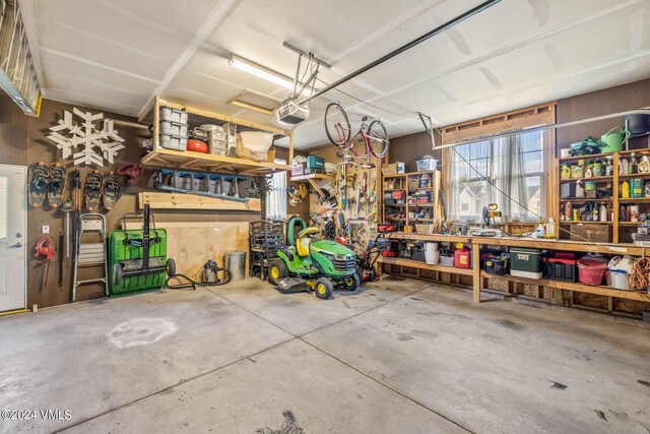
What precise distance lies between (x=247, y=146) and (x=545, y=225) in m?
5.10

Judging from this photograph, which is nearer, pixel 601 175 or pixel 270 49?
pixel 270 49

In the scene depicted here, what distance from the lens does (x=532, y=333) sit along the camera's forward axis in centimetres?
335

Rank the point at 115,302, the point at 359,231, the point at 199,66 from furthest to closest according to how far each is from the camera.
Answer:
the point at 359,231 > the point at 115,302 > the point at 199,66

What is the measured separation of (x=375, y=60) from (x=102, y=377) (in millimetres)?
4173

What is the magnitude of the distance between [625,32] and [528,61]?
0.80 meters

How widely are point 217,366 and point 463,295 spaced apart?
4192 mm

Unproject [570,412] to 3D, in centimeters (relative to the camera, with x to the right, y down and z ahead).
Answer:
(173, 137, 200)

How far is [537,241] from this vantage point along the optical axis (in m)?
4.02

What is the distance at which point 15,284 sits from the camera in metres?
4.09

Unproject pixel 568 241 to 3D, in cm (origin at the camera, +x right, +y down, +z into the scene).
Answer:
(331, 33, 386)

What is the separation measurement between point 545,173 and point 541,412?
12.8 feet

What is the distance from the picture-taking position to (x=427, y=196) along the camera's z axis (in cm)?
595

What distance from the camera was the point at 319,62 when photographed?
133 inches

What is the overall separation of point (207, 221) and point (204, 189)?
0.66m

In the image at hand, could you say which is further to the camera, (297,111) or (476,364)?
(297,111)

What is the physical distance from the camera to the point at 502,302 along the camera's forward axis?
15.1 ft

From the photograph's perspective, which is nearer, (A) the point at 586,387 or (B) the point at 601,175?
(A) the point at 586,387

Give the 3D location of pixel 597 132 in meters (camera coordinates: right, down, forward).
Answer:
(4.03, -1.25, 4.19)

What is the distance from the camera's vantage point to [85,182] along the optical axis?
15.4 feet

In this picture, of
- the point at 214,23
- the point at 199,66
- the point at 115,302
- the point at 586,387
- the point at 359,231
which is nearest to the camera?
the point at 586,387

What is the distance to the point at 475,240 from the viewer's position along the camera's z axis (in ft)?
15.0

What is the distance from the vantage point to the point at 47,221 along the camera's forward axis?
4.39 meters
